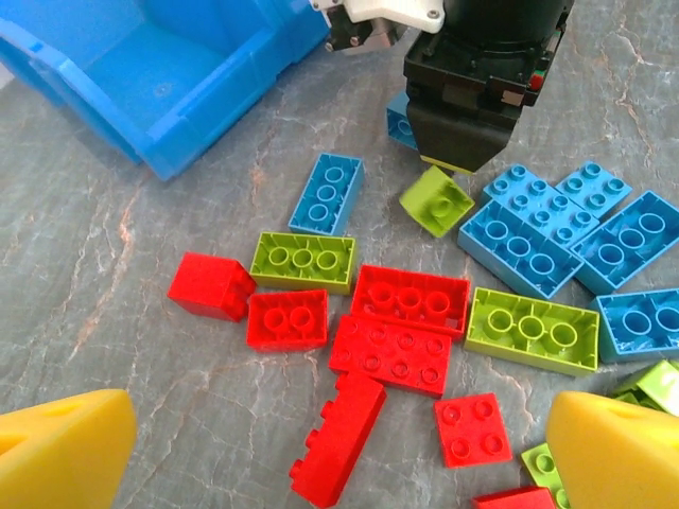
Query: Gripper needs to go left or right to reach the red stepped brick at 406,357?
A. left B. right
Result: B. right
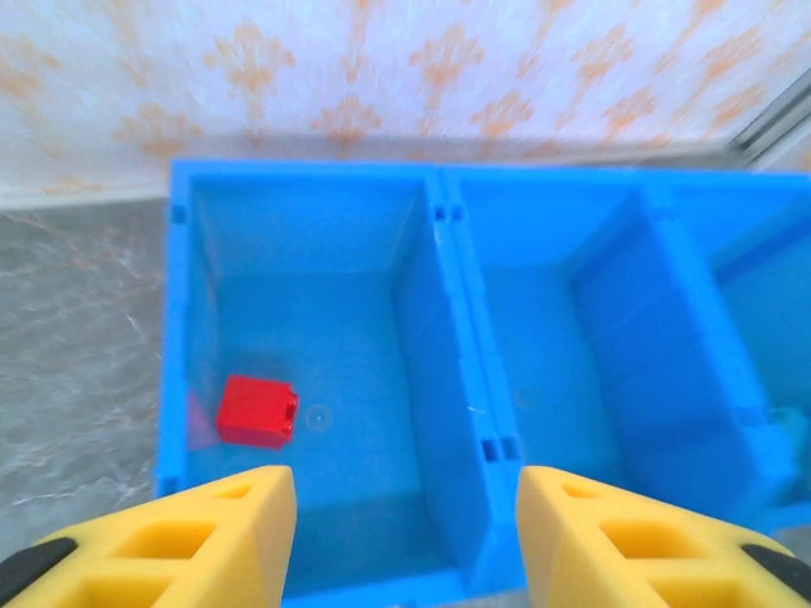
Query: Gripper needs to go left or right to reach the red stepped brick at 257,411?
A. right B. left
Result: B. left
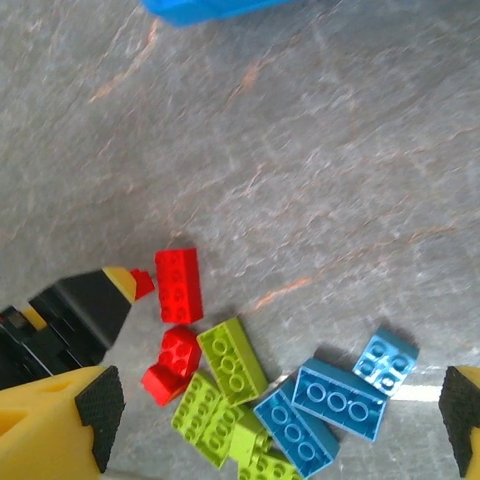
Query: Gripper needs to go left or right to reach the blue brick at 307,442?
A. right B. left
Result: A. right
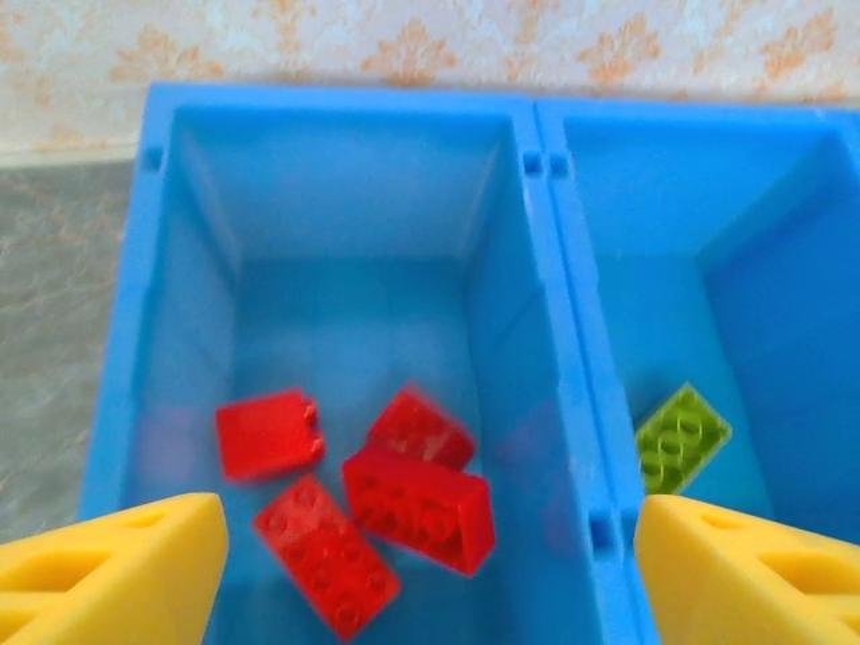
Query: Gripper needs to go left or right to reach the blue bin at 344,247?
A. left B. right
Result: A. left
